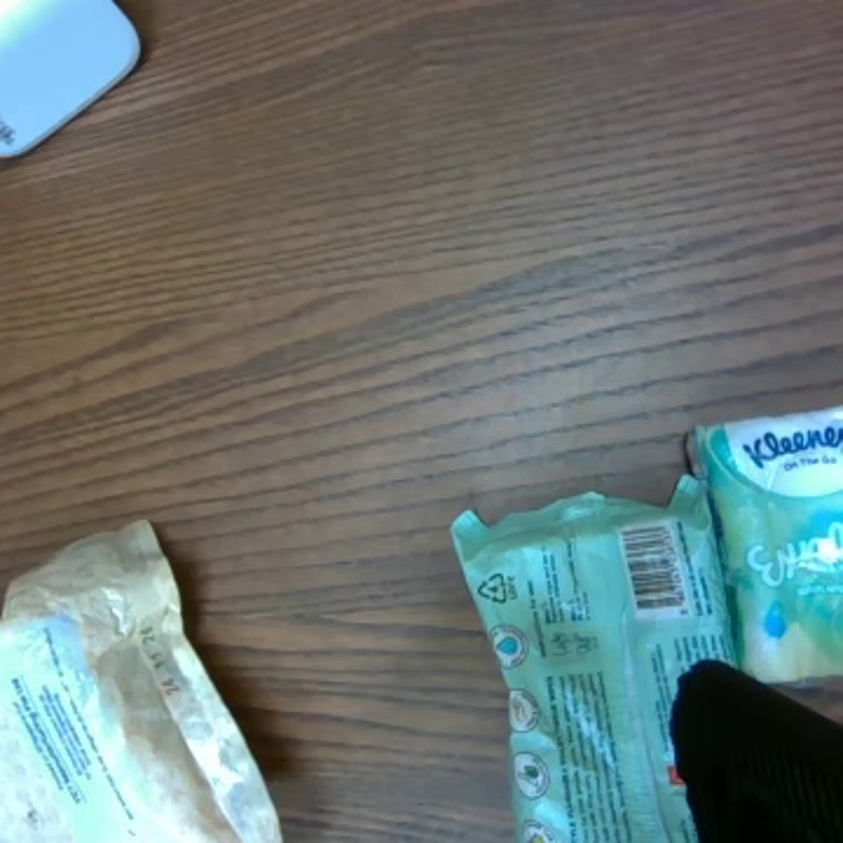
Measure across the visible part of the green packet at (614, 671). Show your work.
Actual size ≈ 6.5 cm
Edge pixels: (508, 689), (732, 653)
Size in the image = √((732 - 508)² + (689 - 653)²) = 227 px
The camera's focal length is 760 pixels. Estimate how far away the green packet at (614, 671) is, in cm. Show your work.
Depth = focal length · actual size / size in the image = 760 · 6.5 / 227 = 21.8 cm
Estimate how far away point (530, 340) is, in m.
0.264
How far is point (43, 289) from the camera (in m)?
0.332
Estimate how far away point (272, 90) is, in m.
0.304
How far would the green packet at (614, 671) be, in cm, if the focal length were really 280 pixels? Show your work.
Depth = focal length · actual size / size in the image = 280 · 6.5 / 227 = 8.0 cm
